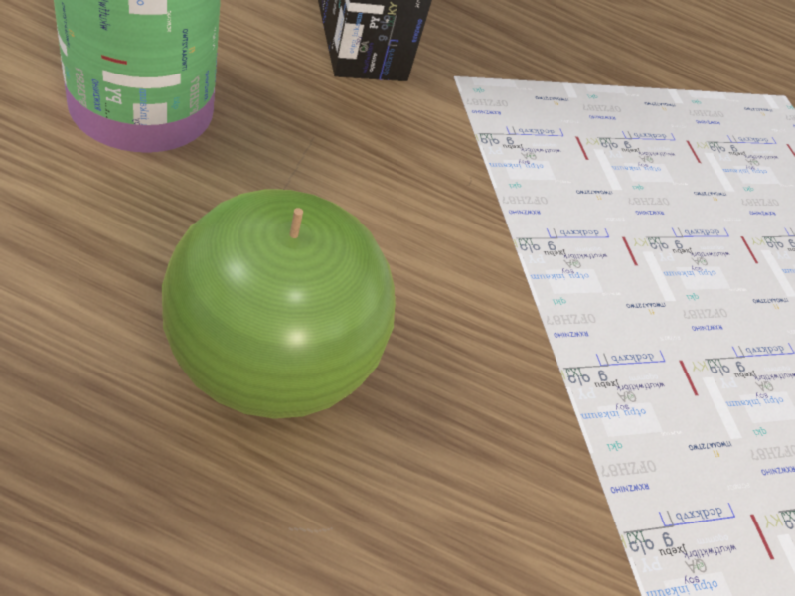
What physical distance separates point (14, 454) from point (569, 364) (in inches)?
7.80

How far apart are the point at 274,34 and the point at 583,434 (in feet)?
0.80

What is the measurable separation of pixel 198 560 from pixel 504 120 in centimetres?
25.4

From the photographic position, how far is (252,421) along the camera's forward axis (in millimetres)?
264

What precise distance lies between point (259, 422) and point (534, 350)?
0.11 m

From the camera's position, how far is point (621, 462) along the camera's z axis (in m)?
0.29

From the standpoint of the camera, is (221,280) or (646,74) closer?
(221,280)

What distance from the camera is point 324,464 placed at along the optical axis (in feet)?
0.86

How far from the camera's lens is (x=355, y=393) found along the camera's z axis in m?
0.28

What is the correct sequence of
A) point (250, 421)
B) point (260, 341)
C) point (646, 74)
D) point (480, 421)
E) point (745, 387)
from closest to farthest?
point (260, 341) < point (250, 421) < point (480, 421) < point (745, 387) < point (646, 74)

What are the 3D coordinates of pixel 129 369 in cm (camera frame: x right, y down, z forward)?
(-9.0, 2.4, 26.5)

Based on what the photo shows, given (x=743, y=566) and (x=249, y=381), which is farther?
(x=743, y=566)

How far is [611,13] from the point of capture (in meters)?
0.48

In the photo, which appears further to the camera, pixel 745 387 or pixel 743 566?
pixel 745 387

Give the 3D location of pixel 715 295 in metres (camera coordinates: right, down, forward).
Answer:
(0.142, -0.001, 0.351)

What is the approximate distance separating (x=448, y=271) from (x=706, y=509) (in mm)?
131

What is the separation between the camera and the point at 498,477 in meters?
0.27

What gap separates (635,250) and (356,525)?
18.6cm

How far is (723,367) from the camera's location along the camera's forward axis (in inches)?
12.88

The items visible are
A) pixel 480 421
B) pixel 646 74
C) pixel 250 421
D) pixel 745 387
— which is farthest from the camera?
pixel 646 74

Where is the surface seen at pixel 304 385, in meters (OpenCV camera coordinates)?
(-0.027, 0.025, 0.228)

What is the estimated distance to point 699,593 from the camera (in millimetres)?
264

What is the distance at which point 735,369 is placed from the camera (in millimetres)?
328
